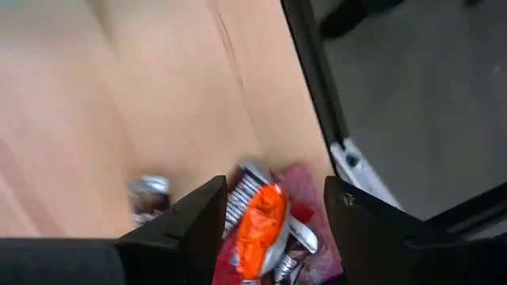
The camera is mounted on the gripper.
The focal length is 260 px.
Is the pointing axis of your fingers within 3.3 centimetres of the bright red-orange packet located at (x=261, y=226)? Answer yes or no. No
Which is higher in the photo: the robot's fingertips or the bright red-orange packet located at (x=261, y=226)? The robot's fingertips
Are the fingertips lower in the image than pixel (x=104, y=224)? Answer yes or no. No
